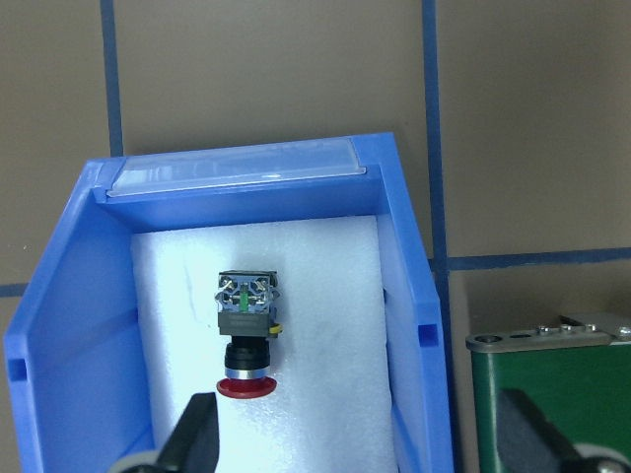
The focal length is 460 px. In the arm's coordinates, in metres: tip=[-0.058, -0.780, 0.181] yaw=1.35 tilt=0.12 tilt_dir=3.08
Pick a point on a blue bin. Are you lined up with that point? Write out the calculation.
Blue bin: pixel (73, 350)
Going straight down, the gripper lands at: (342, 323)
Gap right in the picture: about -0.150 m
Gap up in the picture: about -0.001 m
Picture right, in the arm's axes = (cos(yaw), sin(yaw)) = (cos(1.35), sin(1.35)) = (0.219, 0.976)
Picture up, in the arm's axes = (-sin(yaw), cos(yaw)) = (-0.976, 0.219)
Move = gap right * picture right + gap up * picture up = -0.150 * (0.219, 0.976) + (-0.001) * (-0.976, 0.219) = (-0.032, -0.147) m
New position = tip + move = (-0.058, -0.780) + (-0.032, -0.147) = (-0.090, -0.927) m
Distance to move = sqrt((-0.032)^2 + (-0.147)^2) = 0.150 m
Lined up (within 0.02 m)? 0.150 >= 0.02, so no
